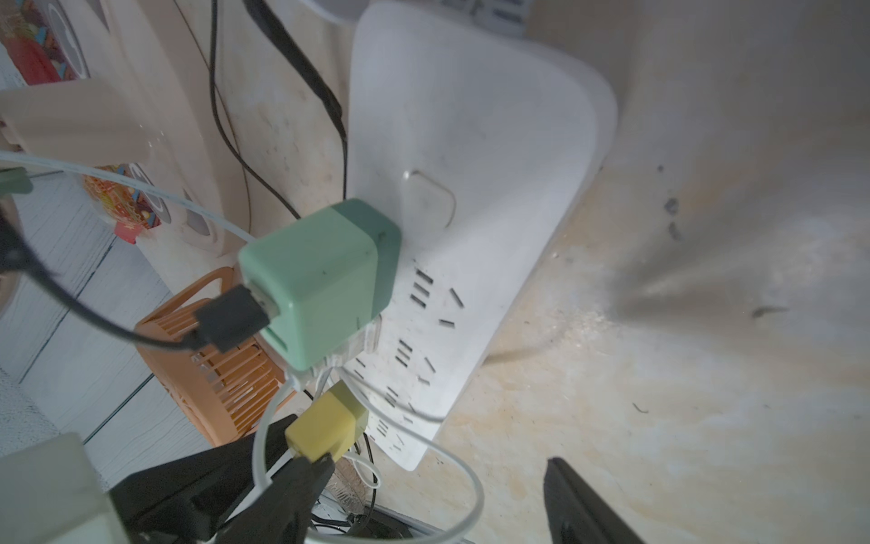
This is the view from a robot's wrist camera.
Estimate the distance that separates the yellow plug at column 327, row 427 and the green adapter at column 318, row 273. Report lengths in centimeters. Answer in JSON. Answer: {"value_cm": 12.0}
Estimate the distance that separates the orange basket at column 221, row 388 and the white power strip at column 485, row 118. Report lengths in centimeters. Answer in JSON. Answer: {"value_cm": 29.4}
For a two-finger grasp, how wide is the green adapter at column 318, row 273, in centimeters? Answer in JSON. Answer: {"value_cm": 4.4}
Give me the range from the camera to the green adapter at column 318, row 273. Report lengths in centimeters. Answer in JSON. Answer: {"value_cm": 8.6}
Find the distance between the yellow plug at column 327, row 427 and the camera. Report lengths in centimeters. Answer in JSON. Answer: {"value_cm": 17.3}
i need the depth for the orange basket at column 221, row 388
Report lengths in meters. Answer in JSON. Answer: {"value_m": 0.260}
